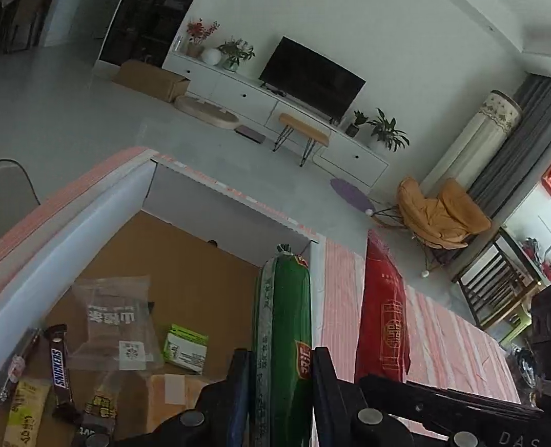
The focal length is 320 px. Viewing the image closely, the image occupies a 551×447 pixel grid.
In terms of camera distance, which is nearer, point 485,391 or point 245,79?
point 485,391

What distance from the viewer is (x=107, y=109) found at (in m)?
2.04

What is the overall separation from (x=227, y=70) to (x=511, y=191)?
9.074 feet

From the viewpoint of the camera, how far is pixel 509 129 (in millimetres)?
2247

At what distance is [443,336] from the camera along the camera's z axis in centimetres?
69.2

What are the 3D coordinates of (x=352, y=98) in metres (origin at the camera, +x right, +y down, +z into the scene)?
(0.705, -1.197, 2.751)

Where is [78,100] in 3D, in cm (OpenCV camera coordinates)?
(-150.6, -102.8, 197.2)

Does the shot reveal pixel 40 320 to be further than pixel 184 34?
No

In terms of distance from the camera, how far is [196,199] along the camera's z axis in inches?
19.50

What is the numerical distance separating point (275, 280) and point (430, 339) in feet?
2.29

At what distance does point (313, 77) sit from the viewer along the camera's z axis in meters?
2.72

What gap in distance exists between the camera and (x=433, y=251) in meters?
2.68

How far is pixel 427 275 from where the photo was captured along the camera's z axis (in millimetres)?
2288

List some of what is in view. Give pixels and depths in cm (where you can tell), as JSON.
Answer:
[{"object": "clear bag", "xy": [117, 324]}, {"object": "white-walled cardboard box", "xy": [40, 263], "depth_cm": 24.8}, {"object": "yellow packet", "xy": [27, 417], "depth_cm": 18.6}, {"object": "small green-white pack", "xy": [186, 347], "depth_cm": 34.9}, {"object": "green sausage stick", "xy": [282, 360], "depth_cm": 9.1}]

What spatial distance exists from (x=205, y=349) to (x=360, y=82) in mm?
2879

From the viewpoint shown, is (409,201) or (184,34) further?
(184,34)

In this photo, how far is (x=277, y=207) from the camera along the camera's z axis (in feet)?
6.50

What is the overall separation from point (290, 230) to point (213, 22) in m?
2.94
